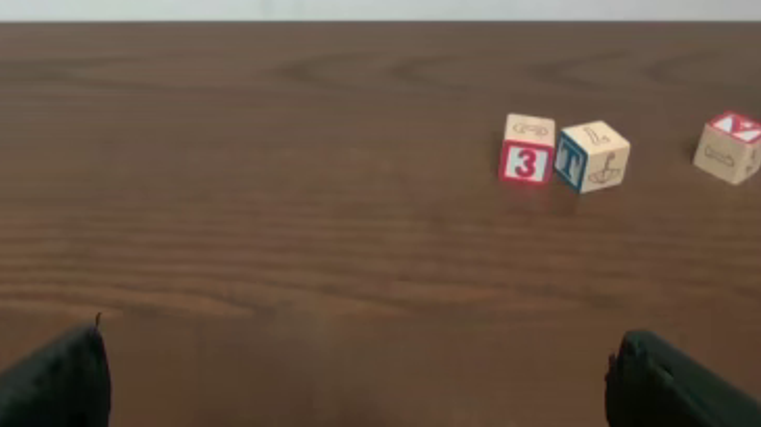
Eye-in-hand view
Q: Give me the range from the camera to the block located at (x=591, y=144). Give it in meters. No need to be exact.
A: It's 0.39 meters away.
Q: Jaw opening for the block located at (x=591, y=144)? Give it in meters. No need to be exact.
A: Maybe 0.04 meters.
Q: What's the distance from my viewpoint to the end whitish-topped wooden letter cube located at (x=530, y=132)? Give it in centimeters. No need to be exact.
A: Approximately 40 centimeters.
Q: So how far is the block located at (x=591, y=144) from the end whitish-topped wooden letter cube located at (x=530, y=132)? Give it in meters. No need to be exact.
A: About 0.04 meters apart.
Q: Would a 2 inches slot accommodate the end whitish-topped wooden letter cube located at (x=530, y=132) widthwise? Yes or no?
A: yes
